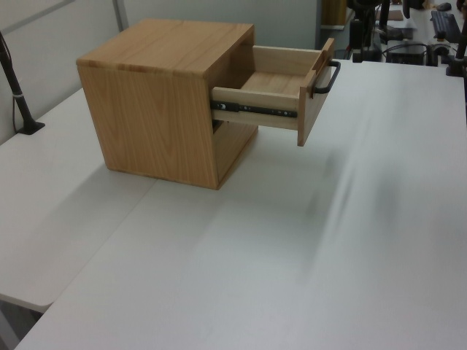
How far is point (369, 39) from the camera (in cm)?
107.0
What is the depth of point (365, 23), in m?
0.99
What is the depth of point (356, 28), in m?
0.95
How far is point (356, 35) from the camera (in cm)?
96.2
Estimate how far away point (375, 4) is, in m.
0.95
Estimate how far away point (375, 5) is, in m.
0.95
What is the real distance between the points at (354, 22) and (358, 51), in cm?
6.9
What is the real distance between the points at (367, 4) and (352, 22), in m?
0.05
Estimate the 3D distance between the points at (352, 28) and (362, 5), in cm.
5.2
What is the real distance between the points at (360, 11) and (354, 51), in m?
0.09
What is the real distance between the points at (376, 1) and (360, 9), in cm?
3.4
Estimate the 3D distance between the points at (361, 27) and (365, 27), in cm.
4.6
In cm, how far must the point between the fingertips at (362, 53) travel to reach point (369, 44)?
4.4
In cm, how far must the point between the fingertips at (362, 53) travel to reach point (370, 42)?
4.5
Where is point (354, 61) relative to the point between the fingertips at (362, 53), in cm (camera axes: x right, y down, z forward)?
-2.6, 2.7, -3.2
